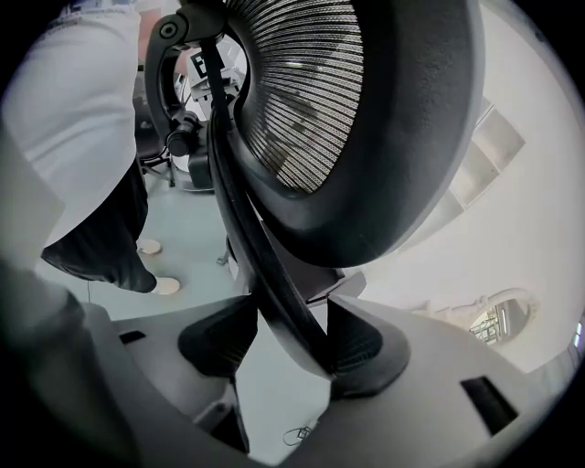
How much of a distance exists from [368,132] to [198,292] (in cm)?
104.6

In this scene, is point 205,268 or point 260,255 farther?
point 205,268

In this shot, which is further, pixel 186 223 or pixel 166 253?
pixel 186 223

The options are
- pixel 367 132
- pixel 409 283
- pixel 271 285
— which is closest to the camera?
pixel 367 132

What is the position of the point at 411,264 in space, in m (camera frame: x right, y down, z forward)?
(0.806, 0.222, 0.749)

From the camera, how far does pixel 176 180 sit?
100.3cm

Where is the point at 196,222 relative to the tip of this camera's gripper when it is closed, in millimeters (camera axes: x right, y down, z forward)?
(-768, -127, 872)

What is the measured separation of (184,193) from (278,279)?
145.2cm

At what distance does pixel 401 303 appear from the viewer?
94.0 cm

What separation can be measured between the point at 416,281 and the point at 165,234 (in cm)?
194.1

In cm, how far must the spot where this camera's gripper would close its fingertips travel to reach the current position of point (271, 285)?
2.9

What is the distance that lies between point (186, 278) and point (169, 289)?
0.136 meters

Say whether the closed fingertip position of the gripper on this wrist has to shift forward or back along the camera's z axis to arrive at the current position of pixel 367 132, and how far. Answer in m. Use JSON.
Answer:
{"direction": "back", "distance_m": 0.048}

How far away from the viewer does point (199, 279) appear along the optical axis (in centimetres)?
79.3

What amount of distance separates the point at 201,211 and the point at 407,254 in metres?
1.578

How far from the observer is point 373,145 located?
0.060 m

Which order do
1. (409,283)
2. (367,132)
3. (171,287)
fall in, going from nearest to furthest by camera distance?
(367,132)
(171,287)
(409,283)

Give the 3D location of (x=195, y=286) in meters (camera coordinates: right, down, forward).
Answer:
(-0.636, 0.359, 0.759)

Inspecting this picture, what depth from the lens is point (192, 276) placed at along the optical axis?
2.565 ft

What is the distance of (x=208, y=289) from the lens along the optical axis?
0.785 metres

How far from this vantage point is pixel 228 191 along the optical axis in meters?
0.098

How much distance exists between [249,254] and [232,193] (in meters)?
0.048

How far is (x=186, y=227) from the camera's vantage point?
0.931 meters

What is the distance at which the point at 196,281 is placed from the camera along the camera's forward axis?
0.780 m

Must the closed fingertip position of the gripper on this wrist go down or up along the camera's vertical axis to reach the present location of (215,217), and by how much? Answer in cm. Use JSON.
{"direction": "up", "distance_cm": 17.6}

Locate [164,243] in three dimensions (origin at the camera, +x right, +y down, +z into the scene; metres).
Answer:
(-0.943, 0.088, 0.806)
